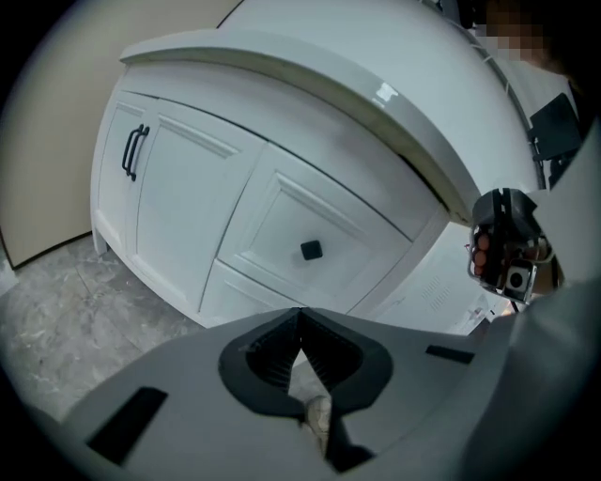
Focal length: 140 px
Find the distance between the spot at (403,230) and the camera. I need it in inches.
8.2

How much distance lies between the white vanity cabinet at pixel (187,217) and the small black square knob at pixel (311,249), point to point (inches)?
9.9

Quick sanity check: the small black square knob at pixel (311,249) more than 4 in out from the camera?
Yes.

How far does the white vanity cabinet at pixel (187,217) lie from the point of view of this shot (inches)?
9.4

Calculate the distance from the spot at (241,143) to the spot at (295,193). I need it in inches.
4.8

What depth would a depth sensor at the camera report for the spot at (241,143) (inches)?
7.6

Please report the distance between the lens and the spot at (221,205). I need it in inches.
9.0

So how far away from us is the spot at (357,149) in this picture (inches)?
6.9

